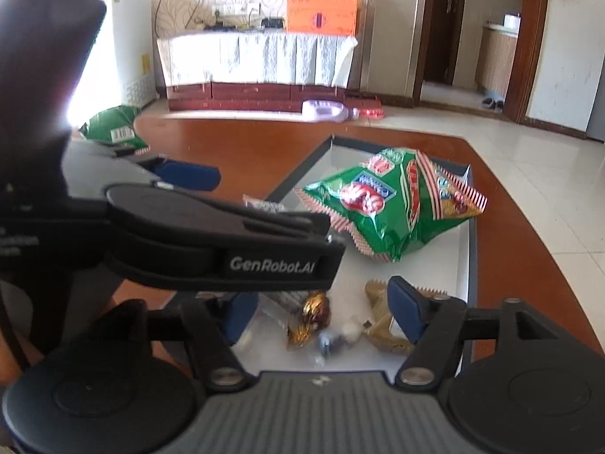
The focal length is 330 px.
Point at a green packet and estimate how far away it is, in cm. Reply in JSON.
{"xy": [394, 201], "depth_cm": 23.5}
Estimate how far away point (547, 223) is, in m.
1.175
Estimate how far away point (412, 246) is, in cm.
26.3
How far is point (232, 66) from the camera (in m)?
1.804
